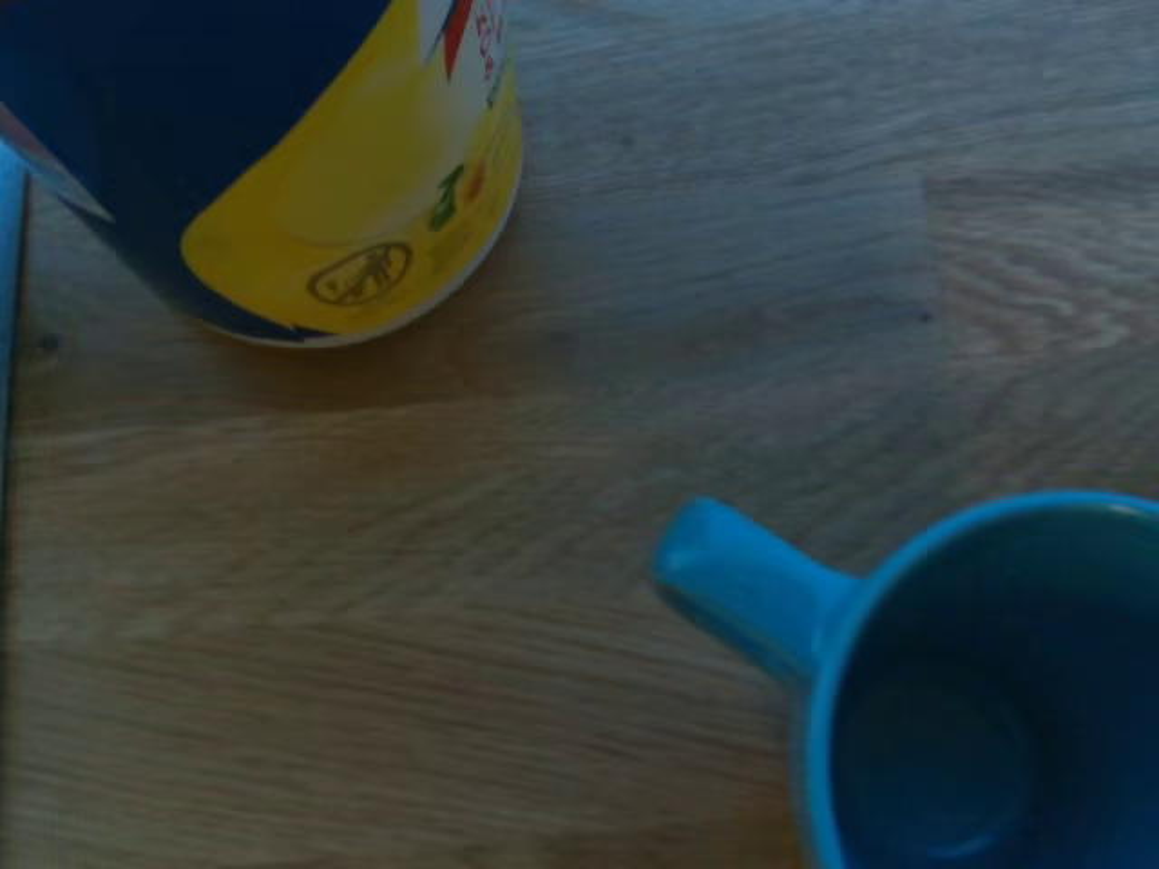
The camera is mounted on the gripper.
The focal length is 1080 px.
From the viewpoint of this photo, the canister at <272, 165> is 7.5 inches away.
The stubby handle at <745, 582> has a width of 0.7 inches.
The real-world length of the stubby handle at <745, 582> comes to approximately 1.1 inches.
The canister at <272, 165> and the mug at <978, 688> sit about 7.1 inches from each other.
